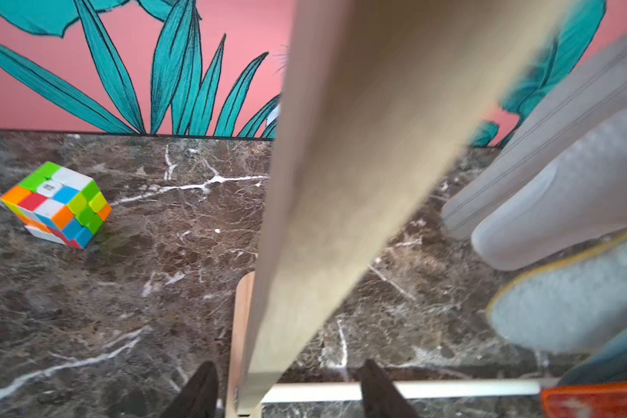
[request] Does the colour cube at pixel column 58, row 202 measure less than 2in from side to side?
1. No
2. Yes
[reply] 1.
